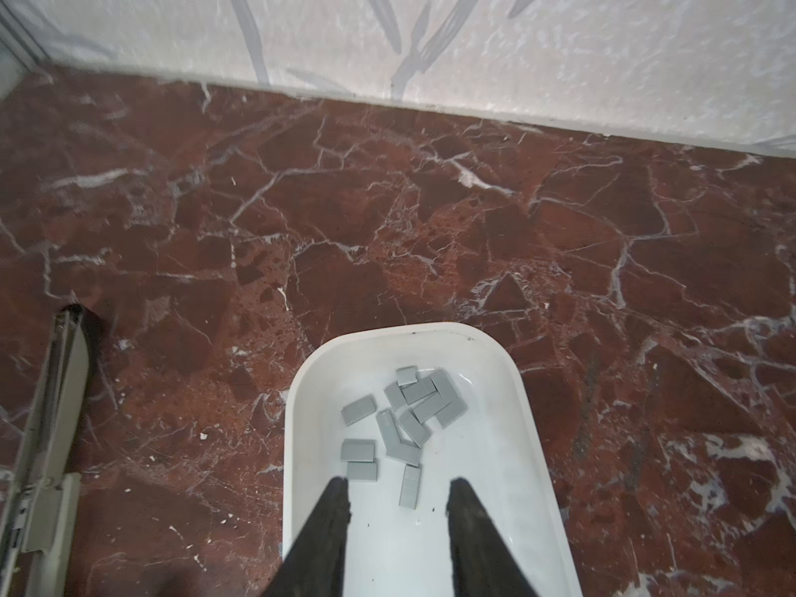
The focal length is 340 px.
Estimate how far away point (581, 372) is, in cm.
30.1
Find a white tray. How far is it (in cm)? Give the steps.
Position in the image: (291, 413)
Opposite edges: (283, 459), (545, 459)
Span in pixels = 545 - 283 = 262 px
Physical span ≈ 16.6 cm
Distance from the camera = focal length × physical span / span in pixels = 340 × 16.6 / 262 = 21.5 cm
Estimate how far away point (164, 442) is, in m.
0.28
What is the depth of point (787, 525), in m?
0.25
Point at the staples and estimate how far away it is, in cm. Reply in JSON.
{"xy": [418, 429], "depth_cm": 27.7}
